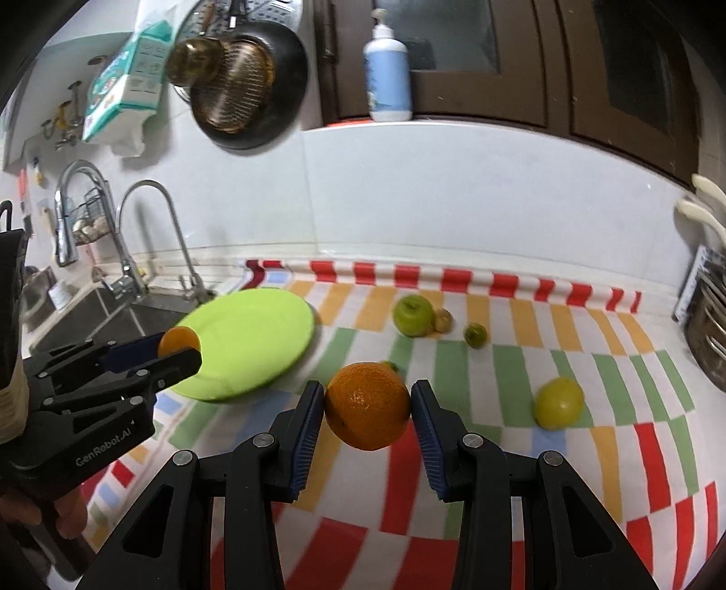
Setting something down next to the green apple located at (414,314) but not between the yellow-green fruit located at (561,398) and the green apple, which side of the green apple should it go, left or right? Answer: left
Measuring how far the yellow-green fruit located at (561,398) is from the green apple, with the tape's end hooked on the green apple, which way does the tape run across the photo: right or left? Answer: right
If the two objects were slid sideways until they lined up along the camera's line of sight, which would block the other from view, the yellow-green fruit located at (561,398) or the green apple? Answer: the yellow-green fruit
